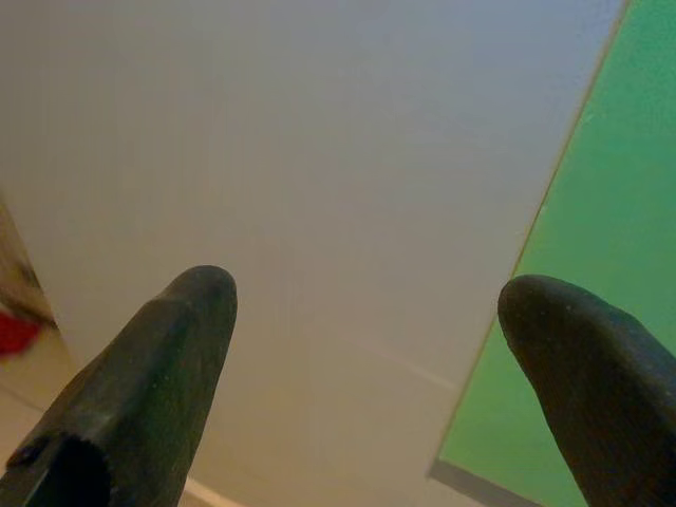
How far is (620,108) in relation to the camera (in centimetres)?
23.4

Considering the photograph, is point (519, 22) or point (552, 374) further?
point (519, 22)

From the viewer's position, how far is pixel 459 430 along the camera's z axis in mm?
407

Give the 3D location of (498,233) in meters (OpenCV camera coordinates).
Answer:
(0.110, -0.013, 0.301)

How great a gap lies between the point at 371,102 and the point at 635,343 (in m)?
0.253

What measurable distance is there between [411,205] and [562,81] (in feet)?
0.401

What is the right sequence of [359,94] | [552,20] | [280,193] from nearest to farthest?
[552,20] → [359,94] → [280,193]

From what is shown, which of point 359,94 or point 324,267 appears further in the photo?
point 324,267

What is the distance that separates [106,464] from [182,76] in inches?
13.41

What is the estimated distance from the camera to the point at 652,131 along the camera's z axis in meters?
0.234

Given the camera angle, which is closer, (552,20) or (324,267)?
(552,20)

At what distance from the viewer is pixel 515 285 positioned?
9.8 cm

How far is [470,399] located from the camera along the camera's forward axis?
382 mm

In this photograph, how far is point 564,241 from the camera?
28.2cm

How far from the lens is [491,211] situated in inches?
11.65

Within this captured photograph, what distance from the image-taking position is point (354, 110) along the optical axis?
29.8 centimetres

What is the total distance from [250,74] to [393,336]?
9.73 inches

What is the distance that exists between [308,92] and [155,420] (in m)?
0.278

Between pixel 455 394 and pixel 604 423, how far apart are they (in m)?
0.346

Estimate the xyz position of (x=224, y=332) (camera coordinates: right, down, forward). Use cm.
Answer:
(-2.5, 1.7, 9.4)

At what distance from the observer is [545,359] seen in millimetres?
84

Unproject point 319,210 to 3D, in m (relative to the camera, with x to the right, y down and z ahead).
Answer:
(-0.018, -0.034, 0.352)

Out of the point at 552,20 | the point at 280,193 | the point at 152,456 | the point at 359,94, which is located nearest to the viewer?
the point at 152,456
